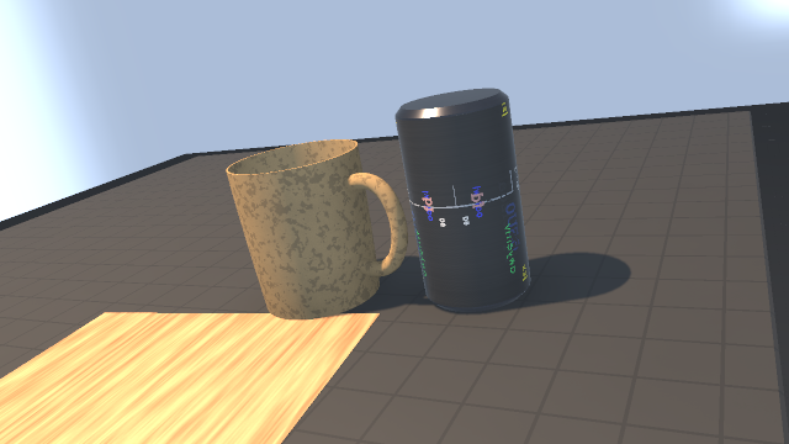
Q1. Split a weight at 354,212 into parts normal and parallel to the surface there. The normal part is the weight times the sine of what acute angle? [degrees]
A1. About 2 degrees.

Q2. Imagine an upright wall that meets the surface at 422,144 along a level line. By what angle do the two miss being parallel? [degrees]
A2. About 0 degrees.

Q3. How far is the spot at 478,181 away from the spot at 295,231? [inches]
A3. About 5 in.

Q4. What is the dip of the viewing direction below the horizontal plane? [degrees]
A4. About 17 degrees.

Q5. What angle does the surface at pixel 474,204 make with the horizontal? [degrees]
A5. About 90 degrees.

